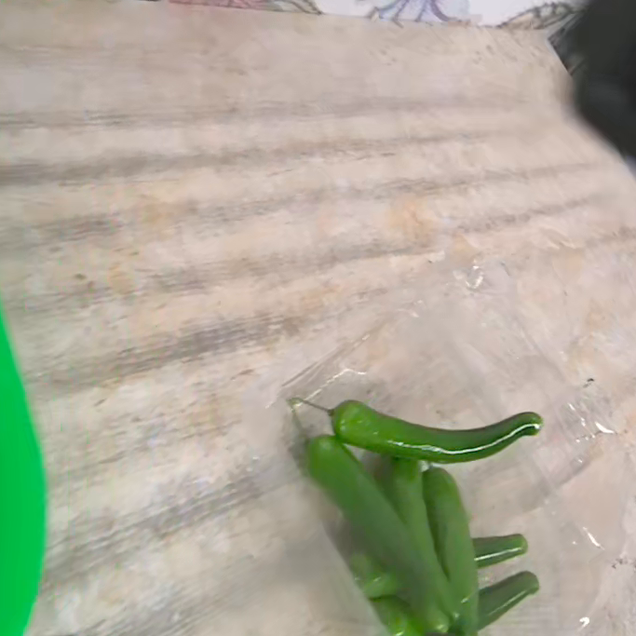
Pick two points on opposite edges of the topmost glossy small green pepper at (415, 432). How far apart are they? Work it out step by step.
Physical size ≈ 9.1 cm
Opposite edges: (332, 427), (516, 439)
Size in pixels = √((516 - 332)² + (439 - 427)²) = 184 px
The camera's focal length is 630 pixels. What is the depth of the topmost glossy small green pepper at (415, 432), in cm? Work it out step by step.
Depth = focal length × physical size / size in pixels = 630 × 9.1 / 184 = 31.2 cm
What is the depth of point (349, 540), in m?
0.317
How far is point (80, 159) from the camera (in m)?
0.342
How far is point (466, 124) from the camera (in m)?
0.524
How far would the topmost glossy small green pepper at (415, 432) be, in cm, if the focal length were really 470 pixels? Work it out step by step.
Depth = focal length × physical size / size in pixels = 470 × 9.1 / 184 = 23.2 cm
